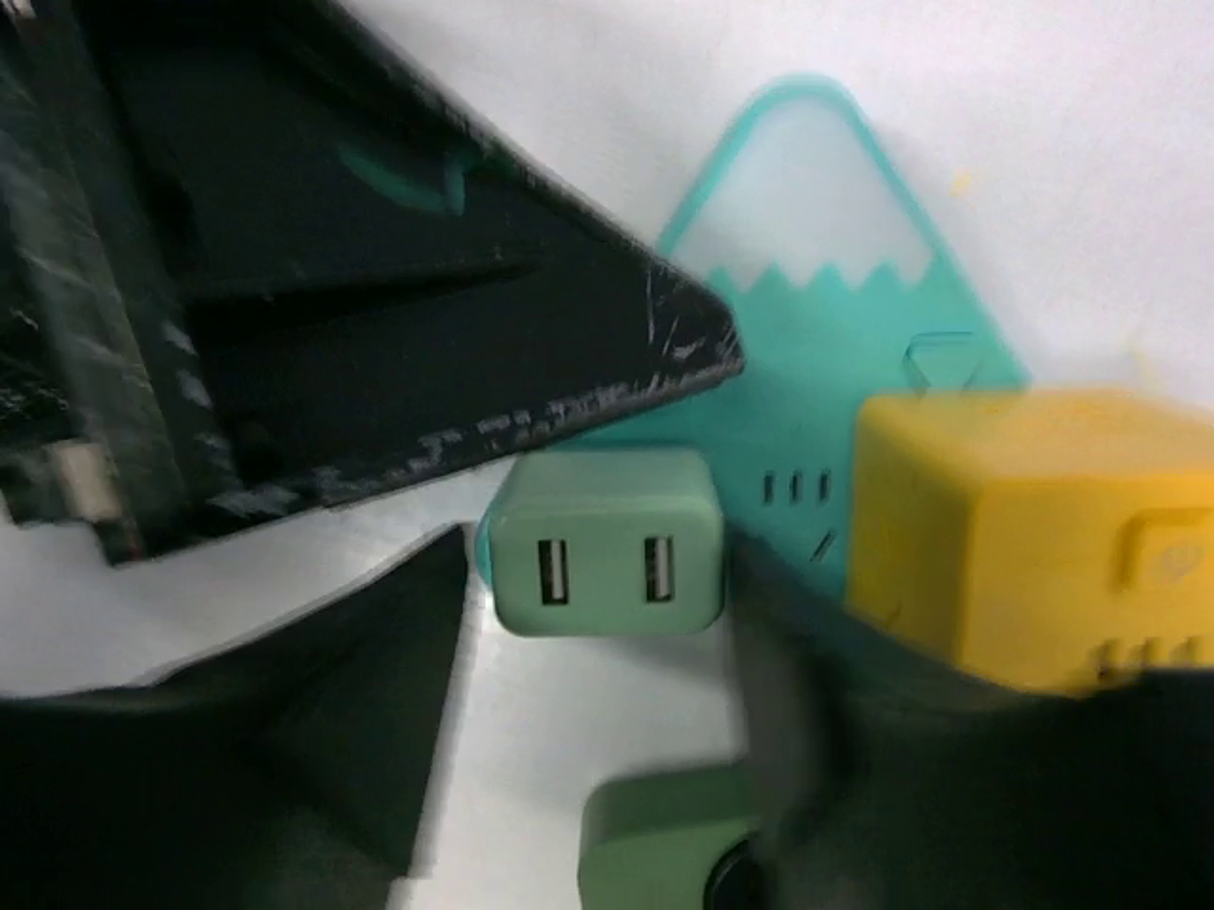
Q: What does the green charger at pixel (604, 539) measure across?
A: 0.037 m
